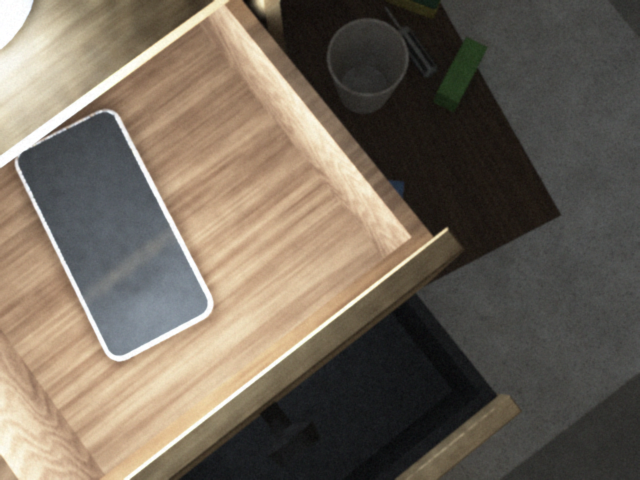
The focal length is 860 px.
Which is the far one, the spot at pixel (374, 55) or the phone at (114, 235)? Tell me briefly.
Answer: The spot at pixel (374, 55), by depth.
I want to know how far the spot at pixel (311, 158) is from the camera. Report lengths in millimetres. No need to be exact. Tell me briefly.
Answer: It's roughly 500 mm from the lens.
The block at (460, 74) is it farther from camera than the spot at pixel (327, 267)?
Answer: Yes.
Compute the depth of the screwdriver at (415, 49) in camera coordinates. Report lengths in millimetres. No need to be exact. Tell me briefly.
Answer: Approximately 1030 mm.
